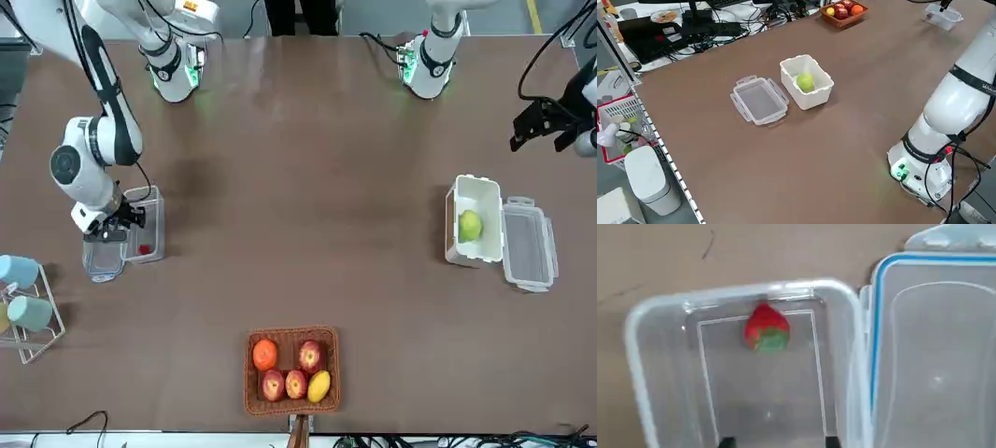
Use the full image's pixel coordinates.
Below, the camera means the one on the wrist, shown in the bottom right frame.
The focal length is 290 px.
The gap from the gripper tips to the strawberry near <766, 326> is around 76 mm.
